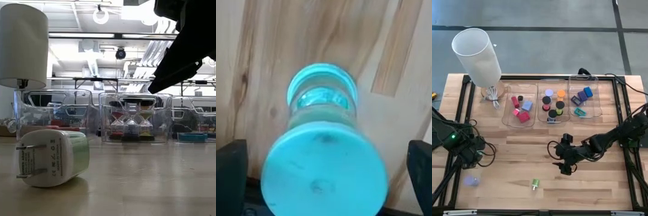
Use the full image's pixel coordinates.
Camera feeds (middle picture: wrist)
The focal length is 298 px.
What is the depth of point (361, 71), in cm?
18.5
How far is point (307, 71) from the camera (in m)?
0.181
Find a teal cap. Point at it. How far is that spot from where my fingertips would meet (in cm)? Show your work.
Where the fingertips would meet: pixel (327, 156), depth ~ 11.0 cm
Teal cap: pixel (323, 177), depth ~ 9.9 cm
Forward = object depth - fingertip depth = 9.9 - 11.0 = -1.1 cm
Right of the fingertips ~ -0.2 cm
Down from the fingertips ~ 0.5 cm
Straight-line distance = sqrt(forward**2 + right**2 + down**2) = sqrt((-1.1)**2 + (-0.2)**2 + 0.5**2) = 1.2 cm
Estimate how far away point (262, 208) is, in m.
0.195
